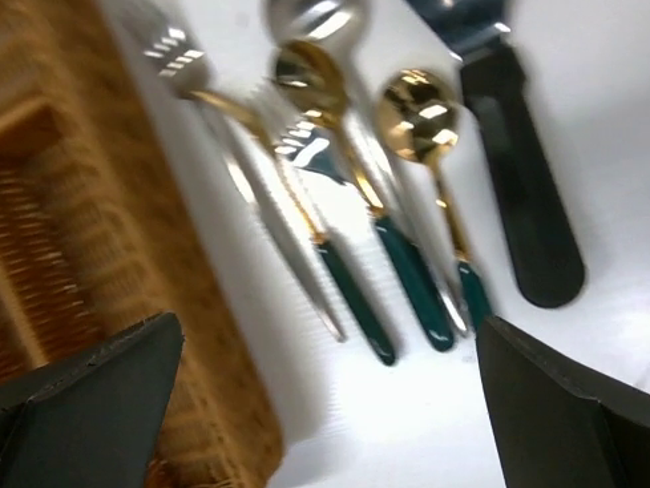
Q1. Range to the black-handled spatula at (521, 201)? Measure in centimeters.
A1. 25

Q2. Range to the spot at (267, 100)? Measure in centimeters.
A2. 29

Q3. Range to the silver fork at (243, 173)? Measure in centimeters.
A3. 31

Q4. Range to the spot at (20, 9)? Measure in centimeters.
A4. 26

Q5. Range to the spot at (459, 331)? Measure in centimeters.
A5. 29

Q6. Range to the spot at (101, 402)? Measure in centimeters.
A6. 11

